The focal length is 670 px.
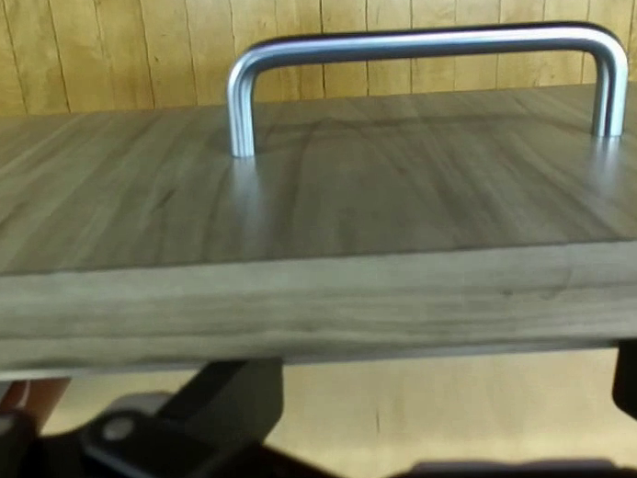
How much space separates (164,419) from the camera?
0.11 m

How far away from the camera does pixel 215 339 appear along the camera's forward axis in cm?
13.1

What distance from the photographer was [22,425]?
10.4 centimetres

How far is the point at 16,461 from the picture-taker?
0.10 metres

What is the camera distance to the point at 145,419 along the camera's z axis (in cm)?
10.5

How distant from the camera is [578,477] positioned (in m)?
0.10

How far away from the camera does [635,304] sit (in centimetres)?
13.2
